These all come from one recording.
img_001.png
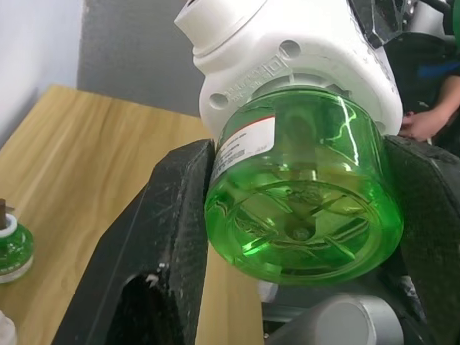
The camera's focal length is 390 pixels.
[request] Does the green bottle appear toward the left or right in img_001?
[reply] Right.
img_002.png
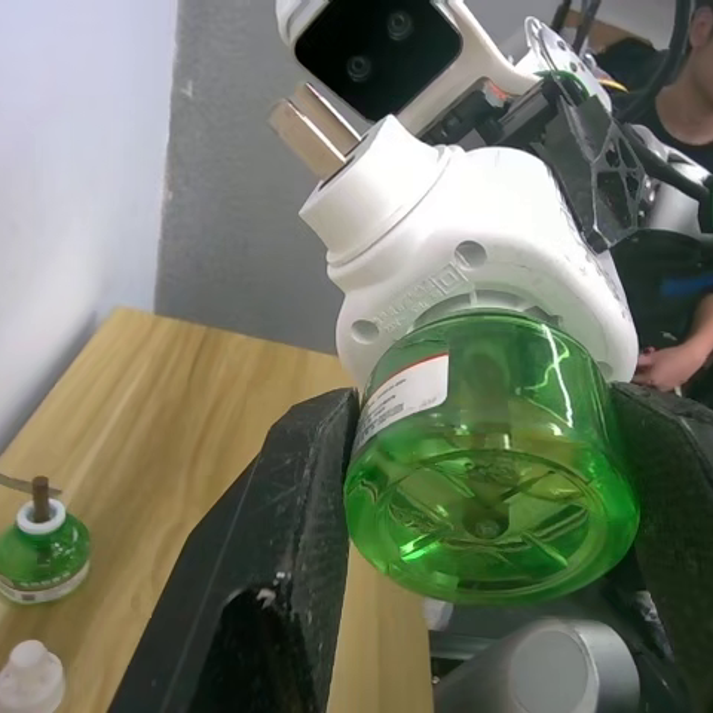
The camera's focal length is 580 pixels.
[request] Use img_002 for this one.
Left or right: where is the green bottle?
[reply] Right.
